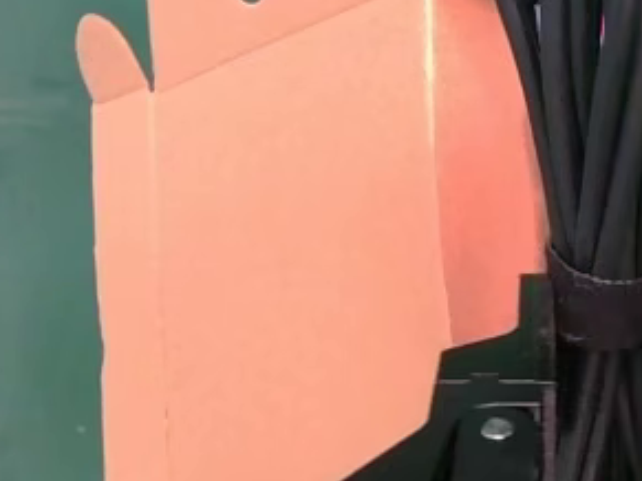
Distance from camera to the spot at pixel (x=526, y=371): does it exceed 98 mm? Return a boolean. True
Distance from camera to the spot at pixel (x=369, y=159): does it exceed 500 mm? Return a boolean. False
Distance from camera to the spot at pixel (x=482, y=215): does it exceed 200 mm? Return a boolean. True
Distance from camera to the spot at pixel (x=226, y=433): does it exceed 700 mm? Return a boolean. False
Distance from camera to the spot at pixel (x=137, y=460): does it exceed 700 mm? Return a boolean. False
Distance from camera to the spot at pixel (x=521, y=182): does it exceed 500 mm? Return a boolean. False
